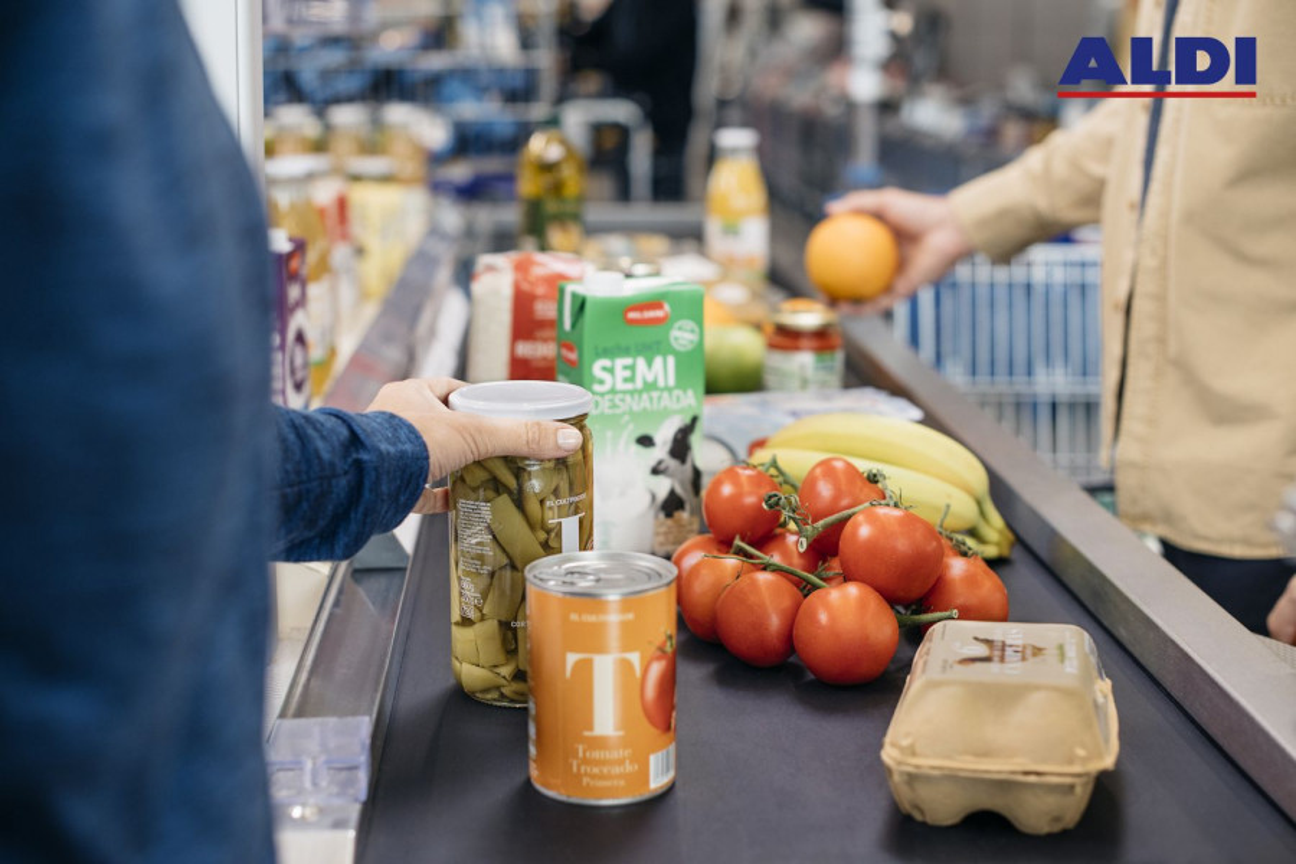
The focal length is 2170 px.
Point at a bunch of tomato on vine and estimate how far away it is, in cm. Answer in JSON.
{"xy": [824, 572], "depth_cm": 133.4}
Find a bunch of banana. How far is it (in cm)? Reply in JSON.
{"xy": [905, 470], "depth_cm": 151.4}
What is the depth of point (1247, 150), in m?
1.726
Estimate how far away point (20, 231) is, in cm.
89.3
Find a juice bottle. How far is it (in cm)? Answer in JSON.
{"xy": [317, 254], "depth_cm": 181.0}
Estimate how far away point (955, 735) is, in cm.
113.4
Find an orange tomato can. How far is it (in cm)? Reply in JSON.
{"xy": [601, 676], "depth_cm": 113.0}
